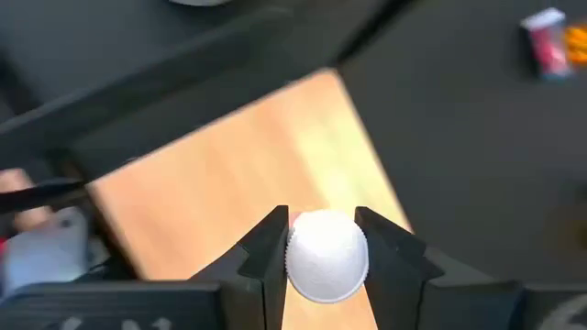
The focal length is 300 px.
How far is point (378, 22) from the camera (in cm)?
27.9
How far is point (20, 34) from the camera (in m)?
0.235
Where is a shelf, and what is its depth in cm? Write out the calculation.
Position in the image: (239, 156)
Opposite edges: (131, 259), (368, 146)
Apparent size = sqrt((368 - 131)^2 + (259 - 146)^2) = 263 px
Physical size ≈ 19.8 cm
Distance = focal length * physical size / apparent size = 300 * 19.8 / 263 = 22.6 cm
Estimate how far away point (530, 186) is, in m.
0.317
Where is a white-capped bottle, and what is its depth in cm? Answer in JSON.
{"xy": [327, 255], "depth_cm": 8.6}
